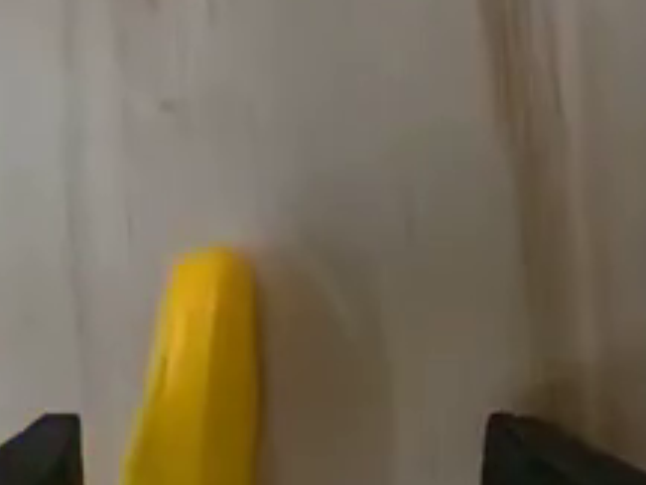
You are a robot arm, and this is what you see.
Q: how far away is the point at (69, 251) from the camera in this shot
A: 12 cm
Q: Work out how far the point at (579, 328) is from the camera's viewpoint.
A: 11 cm
Q: What is the depth value of the point at (573, 373)?
A: 11 cm
Q: I need to know if the point at (644, 456) is closer than 20 cm to the camera.
A: Yes
Q: Estimate the true distance between the point at (299, 403) and the point at (69, 251).
A: 4 cm
